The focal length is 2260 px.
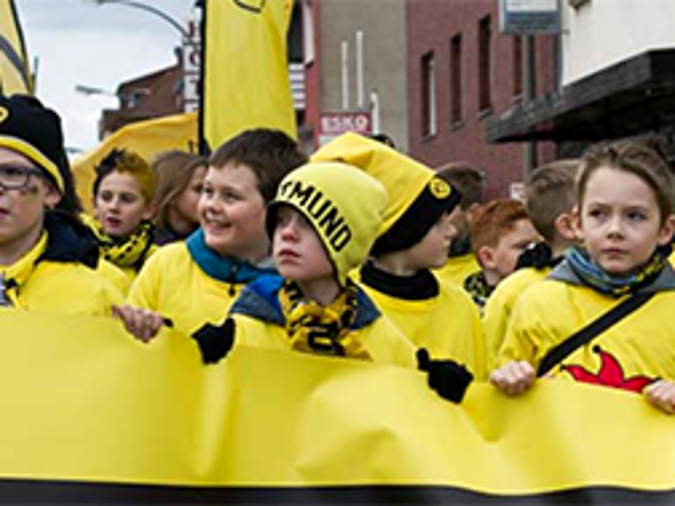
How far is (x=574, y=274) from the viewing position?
6024mm

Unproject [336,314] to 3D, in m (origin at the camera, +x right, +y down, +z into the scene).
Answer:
(0.00, 0.15, 5.33)

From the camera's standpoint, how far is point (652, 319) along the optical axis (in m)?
5.87

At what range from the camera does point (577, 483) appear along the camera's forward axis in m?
4.98

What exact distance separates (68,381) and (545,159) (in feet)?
103

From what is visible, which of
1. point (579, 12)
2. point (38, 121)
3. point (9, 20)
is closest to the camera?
point (38, 121)

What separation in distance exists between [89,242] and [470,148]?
34415 mm

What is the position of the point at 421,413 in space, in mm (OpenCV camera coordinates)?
(187, 355, 5002)

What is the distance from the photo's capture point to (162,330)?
4.98 metres

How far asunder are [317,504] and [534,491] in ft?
1.58

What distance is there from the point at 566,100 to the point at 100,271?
2186cm

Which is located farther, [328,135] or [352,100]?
[352,100]

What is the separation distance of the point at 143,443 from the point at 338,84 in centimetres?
5794

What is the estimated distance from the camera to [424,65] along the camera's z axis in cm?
4483

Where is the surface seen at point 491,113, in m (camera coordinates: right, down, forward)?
(2.58, -2.33, 37.84)

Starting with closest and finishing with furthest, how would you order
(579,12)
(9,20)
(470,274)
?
(470,274) < (9,20) < (579,12)

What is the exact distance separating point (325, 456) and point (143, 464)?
406 mm

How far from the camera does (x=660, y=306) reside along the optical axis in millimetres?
5896

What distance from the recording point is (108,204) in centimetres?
882

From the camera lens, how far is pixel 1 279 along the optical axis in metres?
5.77

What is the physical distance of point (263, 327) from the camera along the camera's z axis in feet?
18.0

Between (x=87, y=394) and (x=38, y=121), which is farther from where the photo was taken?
(x=38, y=121)
